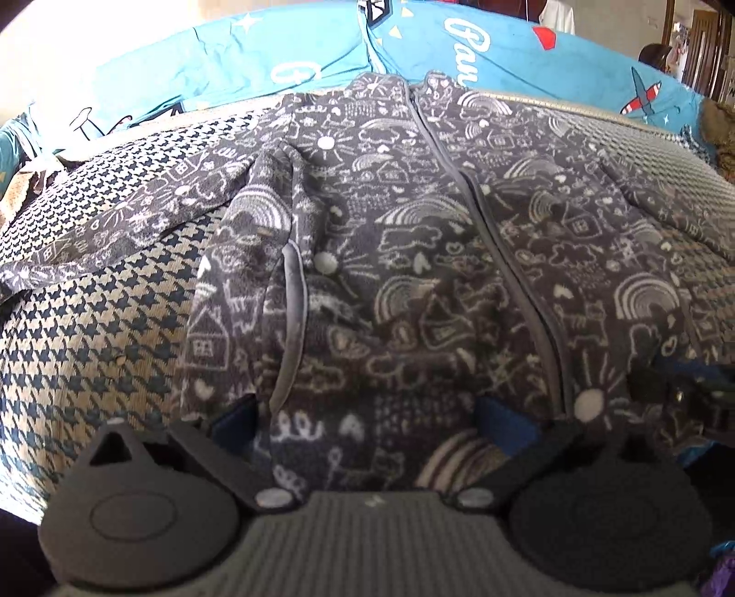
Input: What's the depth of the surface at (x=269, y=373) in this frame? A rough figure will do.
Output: The depth is 6 in.
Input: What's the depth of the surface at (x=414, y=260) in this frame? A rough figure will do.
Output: The depth is 8 in.
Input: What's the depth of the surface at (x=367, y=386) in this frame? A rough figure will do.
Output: The depth is 5 in.
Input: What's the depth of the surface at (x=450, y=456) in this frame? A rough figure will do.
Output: The depth is 5 in.
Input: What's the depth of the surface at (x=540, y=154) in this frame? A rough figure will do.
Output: The depth is 13 in.
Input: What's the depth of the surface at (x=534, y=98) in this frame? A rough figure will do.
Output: The depth is 18 in.
